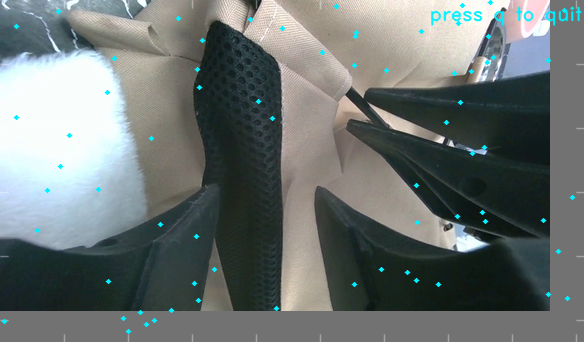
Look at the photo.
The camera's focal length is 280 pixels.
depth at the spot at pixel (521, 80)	11.6 centimeters
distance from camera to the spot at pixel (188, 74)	14.7 centimeters
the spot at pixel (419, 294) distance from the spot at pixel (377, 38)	18.1 centimeters
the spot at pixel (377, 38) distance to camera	19.0 centimeters
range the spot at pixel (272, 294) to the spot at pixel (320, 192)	6.7 centimeters
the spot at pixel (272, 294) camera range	15.5 centimeters
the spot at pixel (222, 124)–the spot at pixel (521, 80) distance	12.7 centimeters
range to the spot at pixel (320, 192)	13.4 centimeters
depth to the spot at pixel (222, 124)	12.5 centimeters
